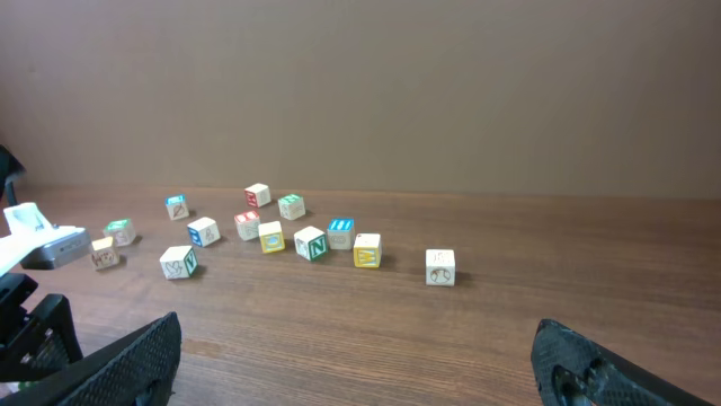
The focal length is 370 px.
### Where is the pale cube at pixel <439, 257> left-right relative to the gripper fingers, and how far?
Right 8.8 centimeters.

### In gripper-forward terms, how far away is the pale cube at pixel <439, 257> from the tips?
Roughly 26.6 centimeters.

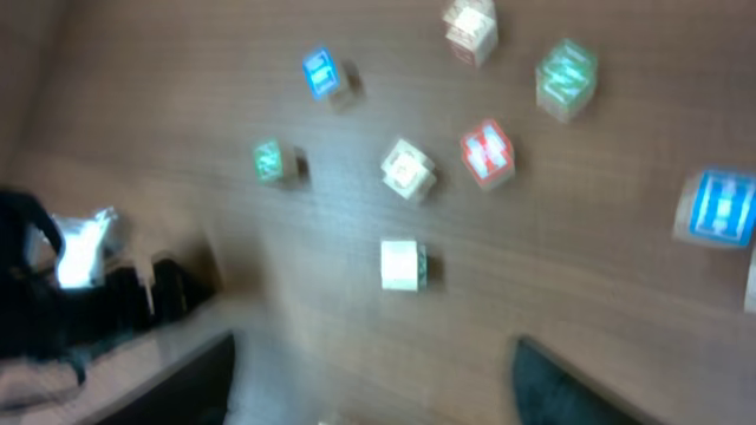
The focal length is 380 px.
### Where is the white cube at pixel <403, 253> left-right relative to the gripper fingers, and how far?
Right 2.2 centimeters.

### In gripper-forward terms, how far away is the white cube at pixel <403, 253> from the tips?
Roughly 19.3 centimeters.

